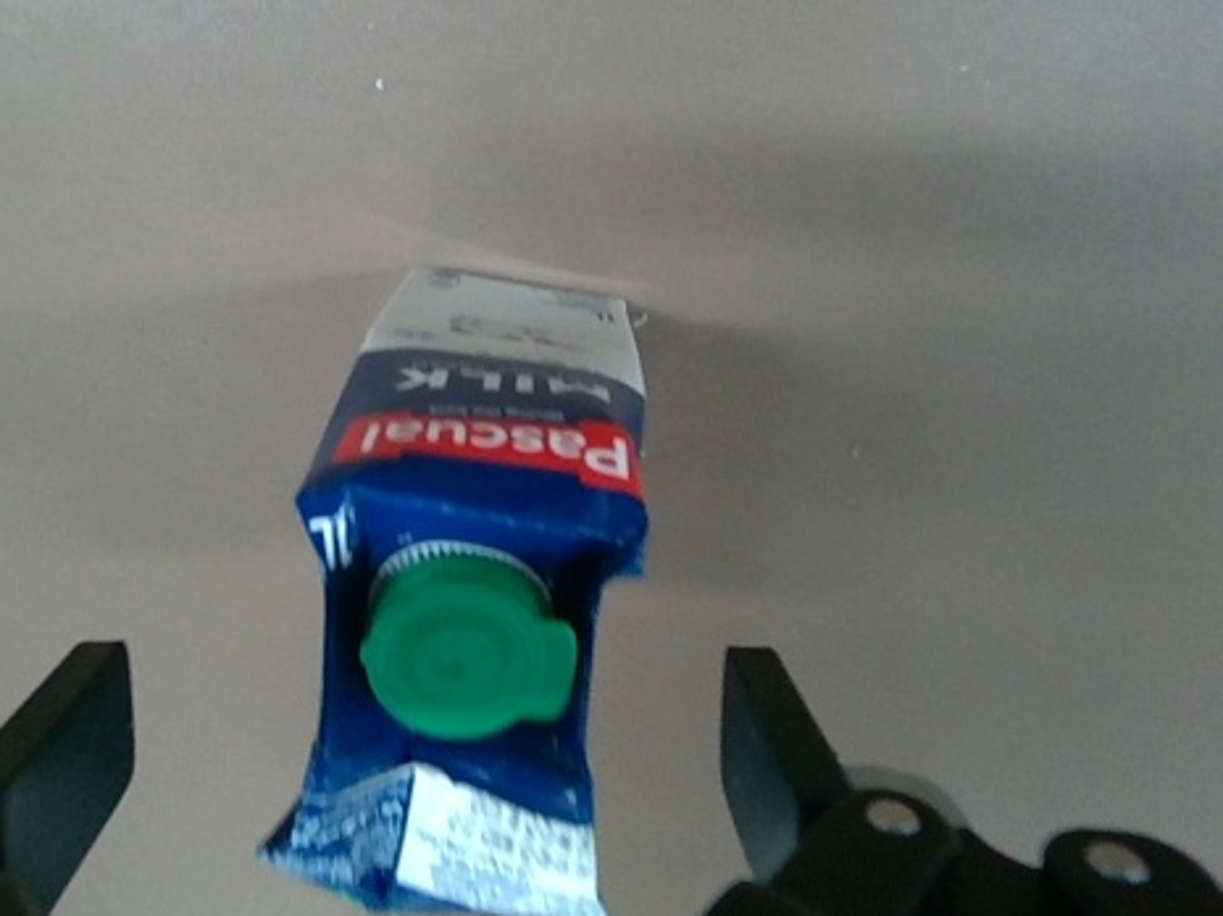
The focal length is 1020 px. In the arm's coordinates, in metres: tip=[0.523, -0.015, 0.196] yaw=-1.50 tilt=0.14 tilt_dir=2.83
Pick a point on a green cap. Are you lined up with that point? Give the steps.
Green cap: at (464, 646)
Where the gripper would land: (429, 689)
Gap right in the picture ~ 0.007 m
Gap up in the picture ~ 0.008 m
Picture right, in the arm's axes = (cos(yaw), sin(yaw)) = (cos(-1.50), sin(-1.50)) = (0.071, -0.997)
Picture up, in the arm's axes = (-sin(yaw), cos(yaw)) = (0.997, 0.071)
Move = gap right * picture right + gap up * picture up = 0.007 * (0.071, -0.997) + 0.008 * (0.997, 0.071) = (0.008, -0.006) m
Goal = tip + move = (0.523, -0.015) + (0.008, -0.006) = (0.531, -0.021) m
Length of the move = sqrt(0.008**2 + (-0.006)**2) = 0.010 m
Lined up (within 0.02 m)? 0.010 < 0.02, so yes
